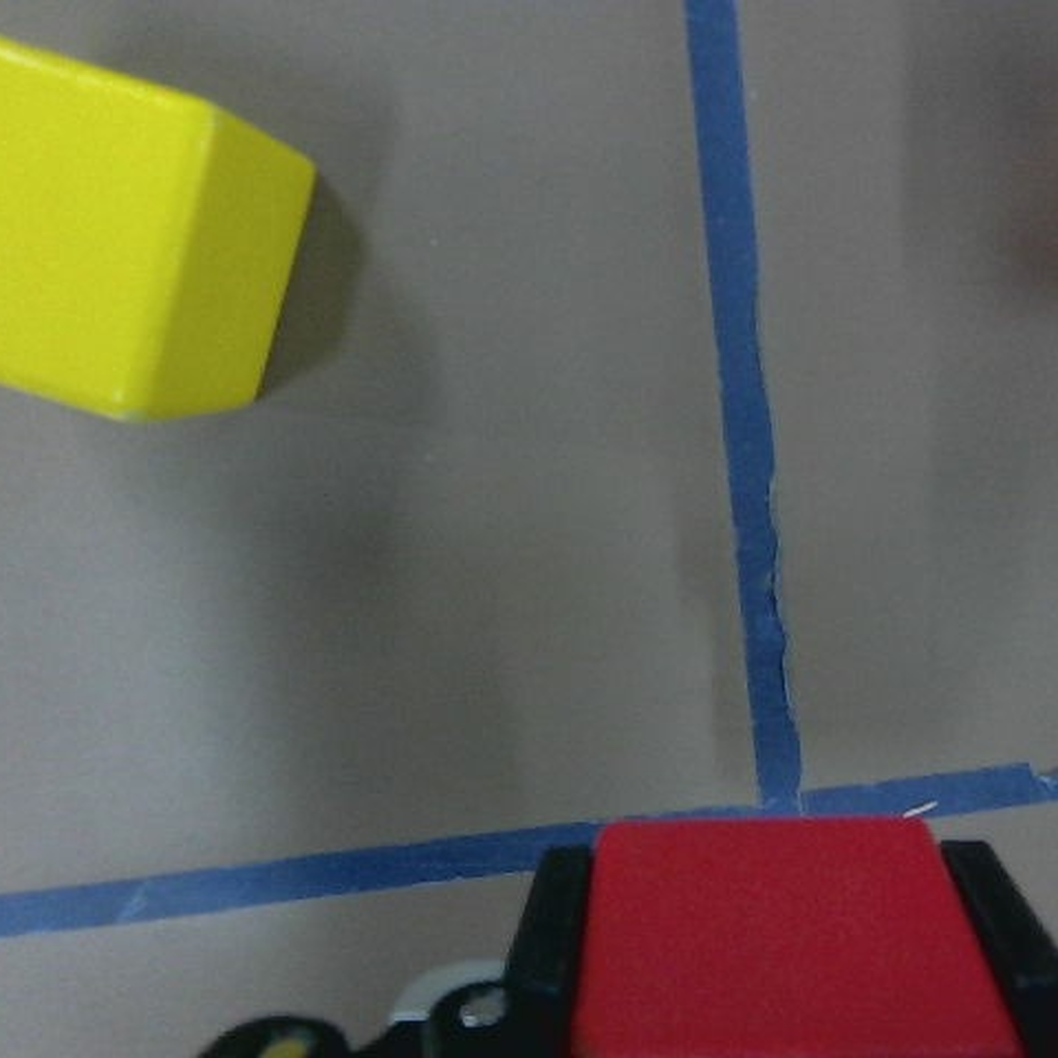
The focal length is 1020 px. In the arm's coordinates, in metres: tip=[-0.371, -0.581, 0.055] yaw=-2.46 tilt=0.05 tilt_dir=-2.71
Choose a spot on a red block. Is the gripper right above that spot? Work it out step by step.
Red block: at (772, 937)
Where the gripper would land: (728, 764)
Offset right in the picture ~ -0.004 m
Offset up in the picture ~ 0.016 m (measured in the arm's xy plane; from this camera angle, the point appears below the landing spot)
Picture right, in the arm's axes = (cos(yaw), sin(yaw)) = (cos(-2.46), sin(-2.46)) = (-0.777, -0.630)
Picture up, in the arm's axes = (-sin(yaw), cos(yaw)) = (0.630, -0.777)
Move = offset right * picture right + offset up * picture up = -0.004 * (-0.777, -0.630) + 0.016 * (0.630, -0.777) = (0.013, -0.010) m
Goal = tip + move = (-0.371, -0.581) + (0.013, -0.010) = (-0.358, -0.591) m
Distance to move = sqrt(0.013**2 + (-0.010)**2) = 0.016 m
Lined up (within 0.02 m)? 0.016 < 0.02, so yes
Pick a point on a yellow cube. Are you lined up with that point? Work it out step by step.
Yellow cube: at (135, 214)
Where the gripper would land: (728, 764)
Offset right in the picture ~ -0.089 m
Offset up in the picture ~ 0.107 m
Picture right, in the arm's axes = (cos(yaw), sin(yaw)) = (cos(-2.46), sin(-2.46)) = (-0.777, -0.630)
Picture up, in the arm's axes = (-sin(yaw), cos(yaw)) = (0.630, -0.777)
Move = offset right * picture right + offset up * picture up = -0.089 * (-0.777, -0.630) + 0.107 * (0.630, -0.777) = (0.137, -0.027) m
Goal = tip + move = (-0.371, -0.581) + (0.137, -0.027) = (-0.234, -0.608) m
Distance to move = sqrt(0.137**2 + (-0.027)**2) = 0.140 m
Lined up (within 0.02 m)? 0.140 >= 0.02, so no
